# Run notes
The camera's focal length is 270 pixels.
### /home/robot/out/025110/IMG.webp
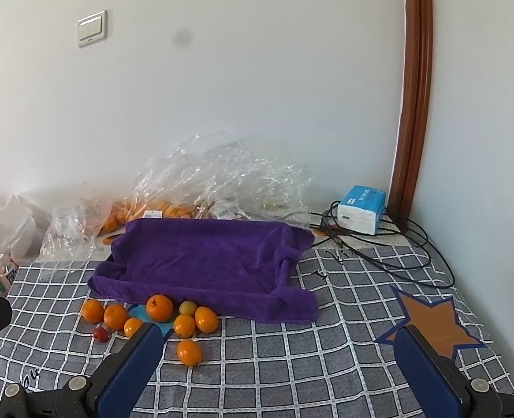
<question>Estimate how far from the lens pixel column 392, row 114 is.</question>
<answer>61.4 centimeters</answer>
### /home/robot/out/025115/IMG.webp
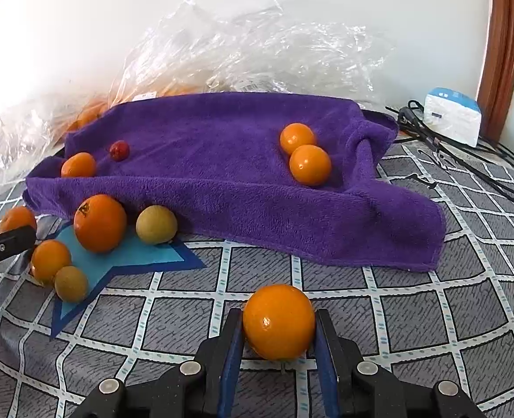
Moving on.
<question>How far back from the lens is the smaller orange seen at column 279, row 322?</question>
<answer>9.2 centimeters</answer>
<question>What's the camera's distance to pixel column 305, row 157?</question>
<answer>19.7 centimeters</answer>
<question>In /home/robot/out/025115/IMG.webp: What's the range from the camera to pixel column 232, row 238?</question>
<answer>17.0 centimeters</answer>
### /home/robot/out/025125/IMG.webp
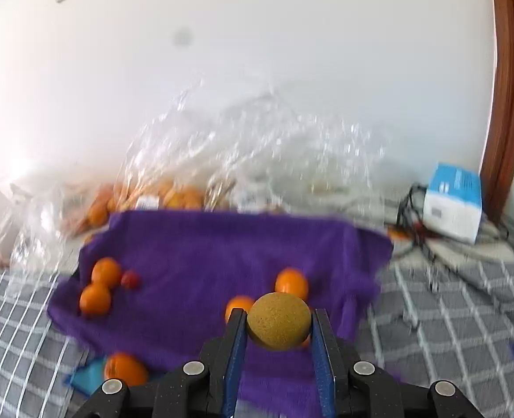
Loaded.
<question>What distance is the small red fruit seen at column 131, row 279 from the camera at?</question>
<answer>28.6 centimeters</answer>
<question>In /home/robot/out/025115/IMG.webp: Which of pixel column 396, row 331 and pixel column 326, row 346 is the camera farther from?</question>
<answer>pixel column 396, row 331</answer>
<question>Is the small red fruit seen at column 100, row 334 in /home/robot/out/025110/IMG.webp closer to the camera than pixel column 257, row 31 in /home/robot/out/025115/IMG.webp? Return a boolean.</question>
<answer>true</answer>
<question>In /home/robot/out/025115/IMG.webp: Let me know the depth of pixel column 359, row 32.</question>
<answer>29.0 centimeters</answer>
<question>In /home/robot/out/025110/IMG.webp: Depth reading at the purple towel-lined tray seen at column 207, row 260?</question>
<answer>48.2 centimeters</answer>
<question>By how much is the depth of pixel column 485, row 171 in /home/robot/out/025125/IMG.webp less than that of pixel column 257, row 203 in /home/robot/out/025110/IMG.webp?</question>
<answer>22.2 centimeters</answer>
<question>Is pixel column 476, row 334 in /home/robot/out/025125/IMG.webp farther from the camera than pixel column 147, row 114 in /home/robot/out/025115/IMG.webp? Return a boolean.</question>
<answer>false</answer>
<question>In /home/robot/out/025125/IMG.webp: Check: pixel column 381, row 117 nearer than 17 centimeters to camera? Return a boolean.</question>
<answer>false</answer>
